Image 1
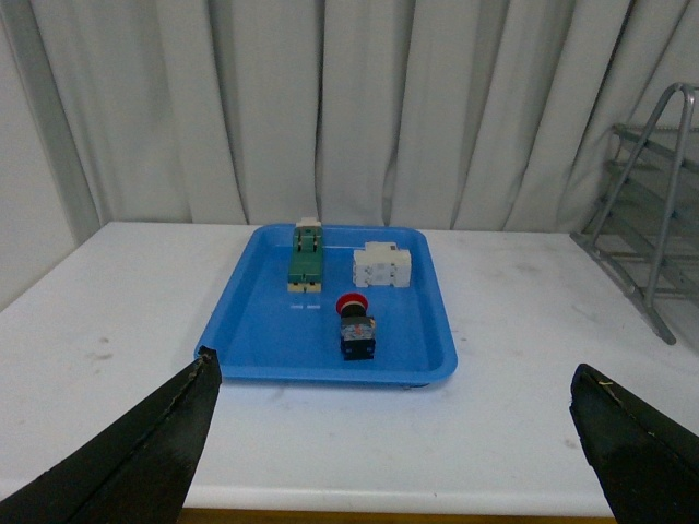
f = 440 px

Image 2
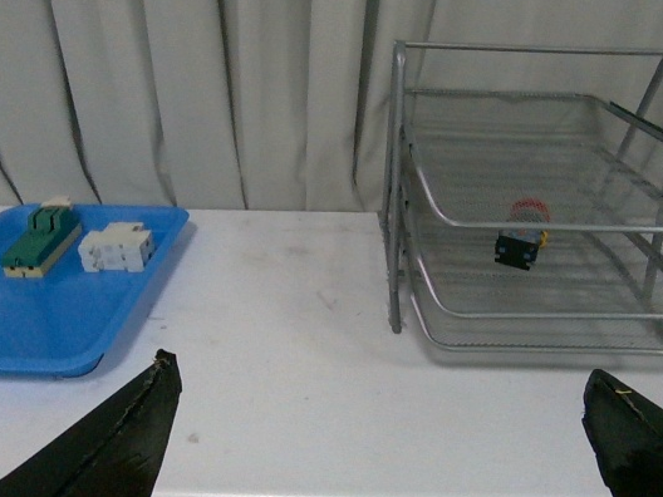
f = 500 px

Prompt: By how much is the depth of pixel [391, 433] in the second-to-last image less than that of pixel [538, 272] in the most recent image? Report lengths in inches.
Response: 8.6

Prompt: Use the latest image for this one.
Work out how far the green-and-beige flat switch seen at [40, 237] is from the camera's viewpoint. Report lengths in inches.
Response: 24.1

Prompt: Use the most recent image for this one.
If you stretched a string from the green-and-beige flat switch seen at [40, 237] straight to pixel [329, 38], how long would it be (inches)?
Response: 16.9

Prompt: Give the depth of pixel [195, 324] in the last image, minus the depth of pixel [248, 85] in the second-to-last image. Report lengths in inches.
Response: -3.4

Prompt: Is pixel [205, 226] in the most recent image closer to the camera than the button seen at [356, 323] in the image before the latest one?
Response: Nope.

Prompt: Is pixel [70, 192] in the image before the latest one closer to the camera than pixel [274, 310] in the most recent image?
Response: Nope.

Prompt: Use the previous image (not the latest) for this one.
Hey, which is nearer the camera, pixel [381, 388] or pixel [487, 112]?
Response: pixel [381, 388]

